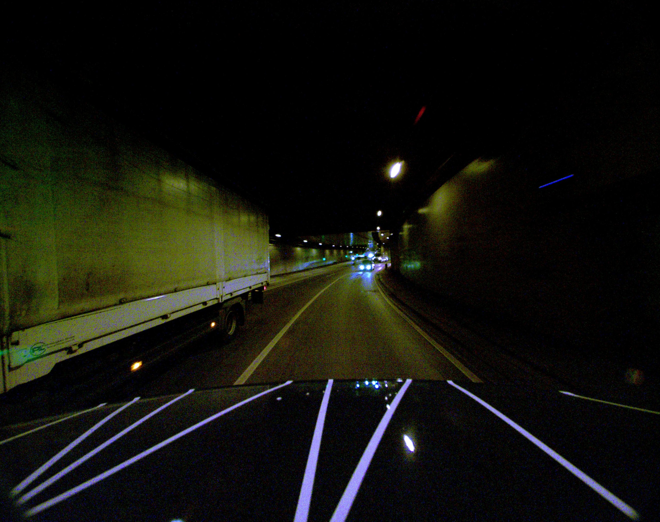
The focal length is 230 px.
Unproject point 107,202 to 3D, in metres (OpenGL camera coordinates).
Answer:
(-1.99, 0.54, -2.06)

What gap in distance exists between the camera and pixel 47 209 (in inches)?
64.4

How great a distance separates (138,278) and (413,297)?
363 inches

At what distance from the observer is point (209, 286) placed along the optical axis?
3.60 m

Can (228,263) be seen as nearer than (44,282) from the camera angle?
No

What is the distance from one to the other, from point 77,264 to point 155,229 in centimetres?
88

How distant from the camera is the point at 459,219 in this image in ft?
23.1

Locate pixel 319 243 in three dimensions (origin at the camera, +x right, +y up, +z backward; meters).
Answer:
(-2.26, 3.87, -43.50)

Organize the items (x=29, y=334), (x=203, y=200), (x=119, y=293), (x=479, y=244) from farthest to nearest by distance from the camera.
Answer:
(x=479, y=244)
(x=203, y=200)
(x=119, y=293)
(x=29, y=334)

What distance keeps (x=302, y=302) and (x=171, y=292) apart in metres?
6.97

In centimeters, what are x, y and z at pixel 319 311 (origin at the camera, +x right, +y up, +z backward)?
(-41, -162, -782)

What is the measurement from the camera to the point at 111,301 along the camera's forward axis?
2.07 metres

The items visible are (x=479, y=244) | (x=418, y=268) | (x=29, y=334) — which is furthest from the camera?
(x=418, y=268)

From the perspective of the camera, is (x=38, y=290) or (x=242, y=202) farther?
(x=242, y=202)

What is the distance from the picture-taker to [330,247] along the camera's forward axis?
5777 cm

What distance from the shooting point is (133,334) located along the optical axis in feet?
7.50

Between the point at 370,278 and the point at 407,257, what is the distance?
17.1 ft

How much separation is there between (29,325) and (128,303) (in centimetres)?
73

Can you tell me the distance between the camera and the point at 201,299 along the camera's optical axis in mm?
3422

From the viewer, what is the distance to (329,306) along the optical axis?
8939 millimetres

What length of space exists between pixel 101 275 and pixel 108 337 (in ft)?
1.80

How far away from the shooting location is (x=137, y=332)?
2.33 metres

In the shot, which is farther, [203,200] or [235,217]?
[235,217]
